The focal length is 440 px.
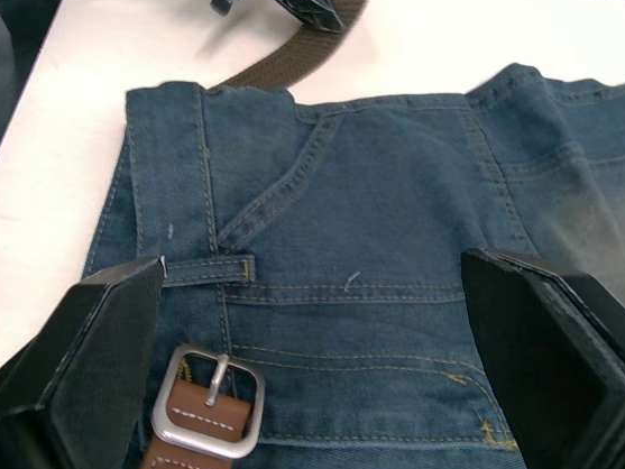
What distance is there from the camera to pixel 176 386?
161 millimetres

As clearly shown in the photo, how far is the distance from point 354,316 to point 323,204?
6.1cm

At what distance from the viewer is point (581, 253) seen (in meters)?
0.24

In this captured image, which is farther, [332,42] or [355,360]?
[332,42]

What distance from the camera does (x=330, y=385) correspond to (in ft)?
0.62

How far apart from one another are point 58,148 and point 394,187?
0.580 feet

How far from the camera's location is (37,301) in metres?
0.19

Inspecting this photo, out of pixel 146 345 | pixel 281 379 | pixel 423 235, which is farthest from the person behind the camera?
pixel 423 235

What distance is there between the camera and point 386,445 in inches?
7.11

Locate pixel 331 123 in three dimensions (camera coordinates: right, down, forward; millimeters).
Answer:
(11, -63, 254)

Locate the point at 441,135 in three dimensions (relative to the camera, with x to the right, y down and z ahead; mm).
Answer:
(78, -60, 270)

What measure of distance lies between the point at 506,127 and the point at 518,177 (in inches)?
1.45

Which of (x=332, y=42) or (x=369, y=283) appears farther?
(x=332, y=42)

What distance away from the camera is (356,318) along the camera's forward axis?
206 millimetres

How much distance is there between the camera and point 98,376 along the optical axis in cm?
6.5

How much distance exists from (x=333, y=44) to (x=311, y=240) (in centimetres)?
14.4

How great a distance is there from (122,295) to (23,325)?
146 mm

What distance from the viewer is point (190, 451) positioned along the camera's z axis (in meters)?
0.15

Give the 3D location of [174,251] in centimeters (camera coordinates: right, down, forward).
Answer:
(-6.2, 0.8, 19.8)

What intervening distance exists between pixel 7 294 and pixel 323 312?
14.1 centimetres

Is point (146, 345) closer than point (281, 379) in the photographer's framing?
Yes

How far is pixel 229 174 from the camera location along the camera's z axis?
0.724 ft

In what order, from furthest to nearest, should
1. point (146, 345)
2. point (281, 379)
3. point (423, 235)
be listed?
point (423, 235) > point (281, 379) > point (146, 345)
